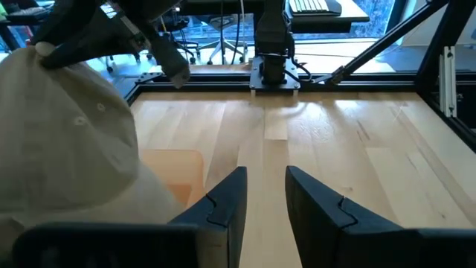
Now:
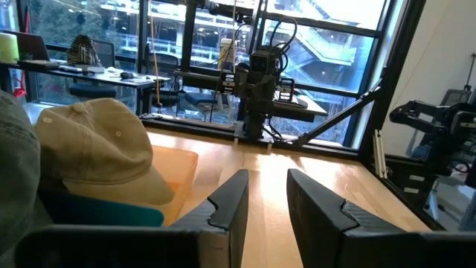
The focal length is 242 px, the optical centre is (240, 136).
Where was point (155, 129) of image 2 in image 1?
[156, 95]
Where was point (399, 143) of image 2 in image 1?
hidden
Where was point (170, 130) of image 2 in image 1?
[174, 92]
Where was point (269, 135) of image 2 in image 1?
[293, 79]
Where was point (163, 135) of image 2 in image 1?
[165, 102]
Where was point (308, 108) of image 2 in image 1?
[342, 14]
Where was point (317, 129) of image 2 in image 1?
[357, 59]
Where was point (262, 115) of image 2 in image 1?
[279, 56]
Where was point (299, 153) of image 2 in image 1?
[335, 95]
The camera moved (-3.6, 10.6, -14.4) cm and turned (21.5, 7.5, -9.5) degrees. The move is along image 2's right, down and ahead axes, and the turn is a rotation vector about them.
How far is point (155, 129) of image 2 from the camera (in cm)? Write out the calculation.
In image 1: (156, 95)
Lens distortion: small
Without the rotation = (156, 95) rotated by (-21.5, -7.5, 9.5) degrees = (120, 170)
Parallax in y = 170 - 129 = 41 px
Pixels from centre = 170 - 136 = 34 px
Depth = (focal length · move down - pixels from centre · move ahead) / parallax = (242 · 10.6 - 34 · (-14.4)) / 41 = (2565.2 - (-489.6)) / 41 = 3054.8 / 41 = 74.5 cm
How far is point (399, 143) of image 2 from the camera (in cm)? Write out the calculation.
In image 1: hidden, so can't triangulate
Depth by eye ≈ 233.4 cm
